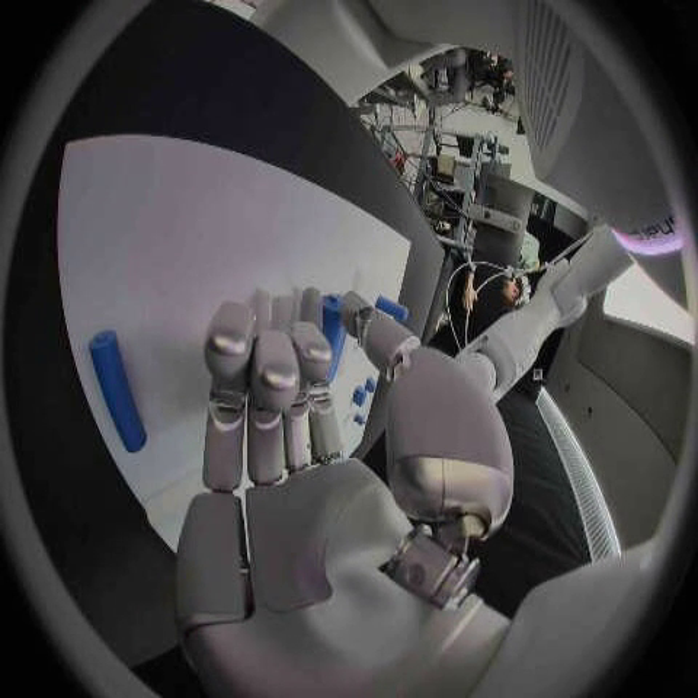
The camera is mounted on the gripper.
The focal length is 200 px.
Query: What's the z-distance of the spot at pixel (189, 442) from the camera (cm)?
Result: 10.7 cm.
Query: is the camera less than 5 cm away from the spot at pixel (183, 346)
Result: No.
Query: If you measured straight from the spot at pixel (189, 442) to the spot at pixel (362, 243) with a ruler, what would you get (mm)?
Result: 215 mm.
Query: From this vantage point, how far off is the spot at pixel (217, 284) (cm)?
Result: 9.7 cm.
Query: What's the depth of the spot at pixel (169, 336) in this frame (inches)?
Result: 3.2 in.
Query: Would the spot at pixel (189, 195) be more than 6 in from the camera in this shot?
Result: No.
